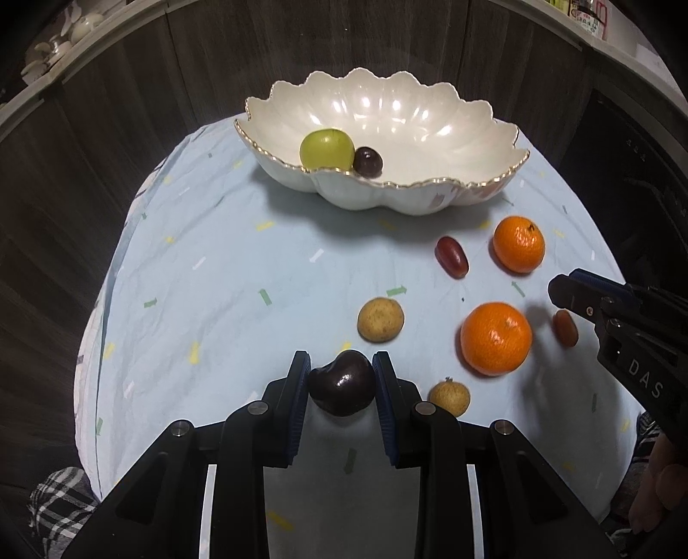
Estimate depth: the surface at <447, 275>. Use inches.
7.2
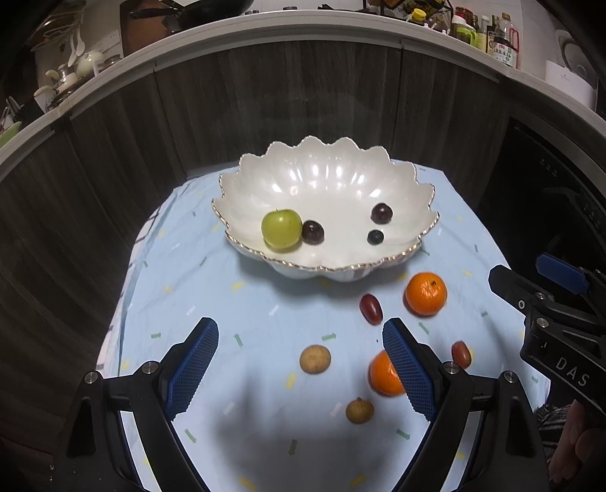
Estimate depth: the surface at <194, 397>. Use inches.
6.8
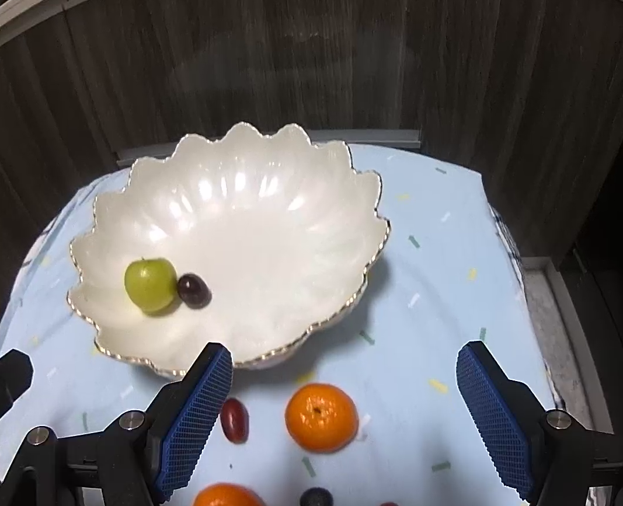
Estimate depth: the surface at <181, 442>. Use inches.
3.0
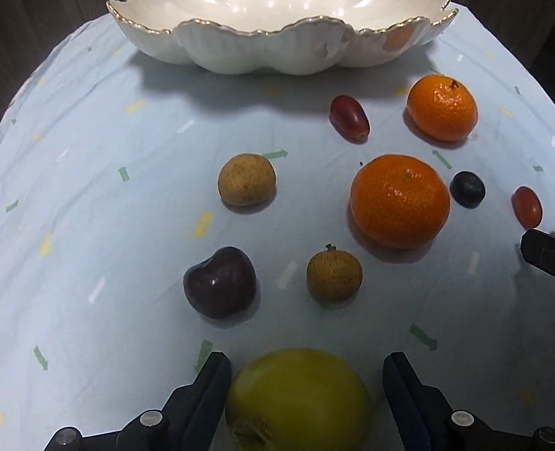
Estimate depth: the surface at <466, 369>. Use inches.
4.4
